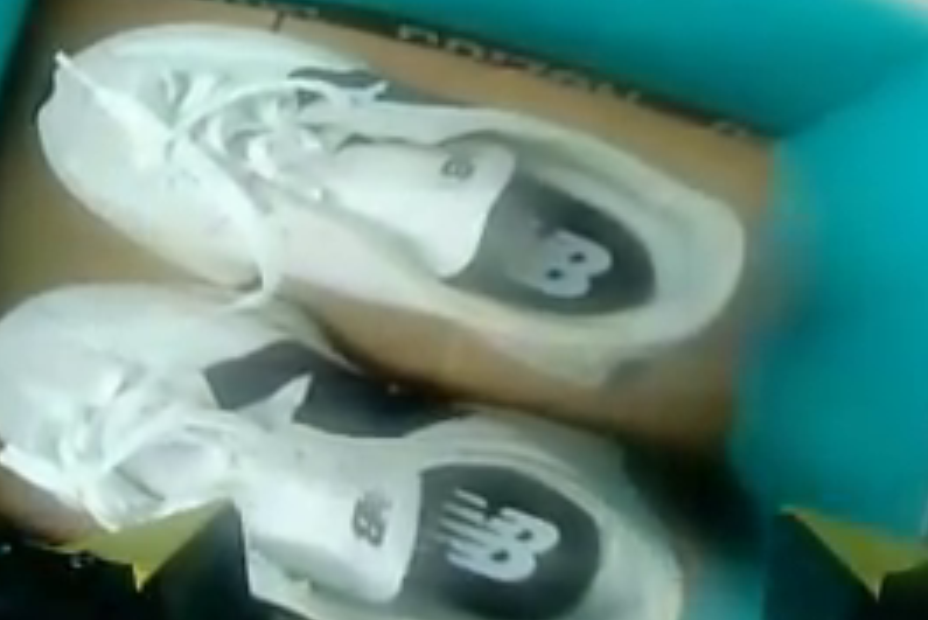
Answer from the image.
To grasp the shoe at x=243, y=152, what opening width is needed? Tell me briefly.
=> The shoe at x=243, y=152 measures 2.8 inches across.
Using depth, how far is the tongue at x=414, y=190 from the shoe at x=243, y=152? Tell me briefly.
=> The Euclidean distance from the tongue at x=414, y=190 to the shoe at x=243, y=152 measures 2.4 inches.
